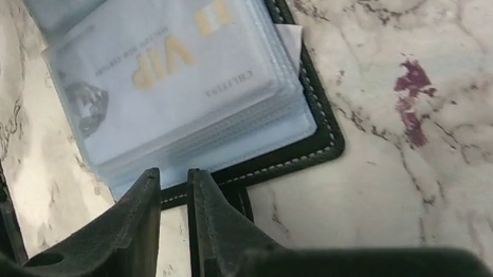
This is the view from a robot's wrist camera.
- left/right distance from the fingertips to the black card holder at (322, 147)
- Compared with the fingertips, the black card holder at (322, 147) sits off to the side by 4.8 cm to the right.
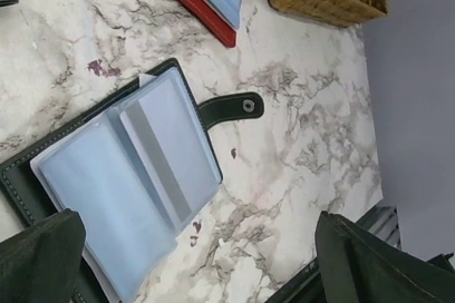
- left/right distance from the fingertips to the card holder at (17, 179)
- Compared with the fingertips, the card holder at (17, 179) sits off to the side by 8.8 cm to the left.
